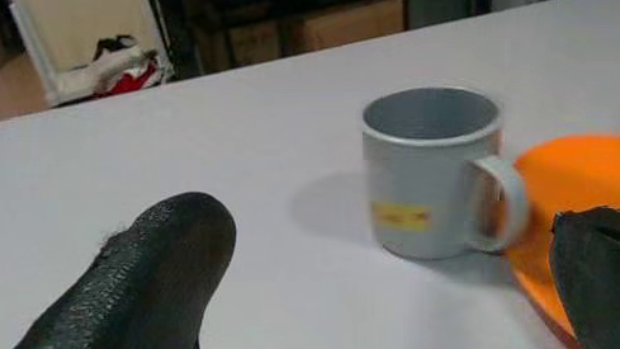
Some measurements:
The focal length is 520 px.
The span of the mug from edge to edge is 79 mm.
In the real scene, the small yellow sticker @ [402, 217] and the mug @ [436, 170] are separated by 39 mm, point to point.
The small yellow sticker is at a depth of 298 mm.
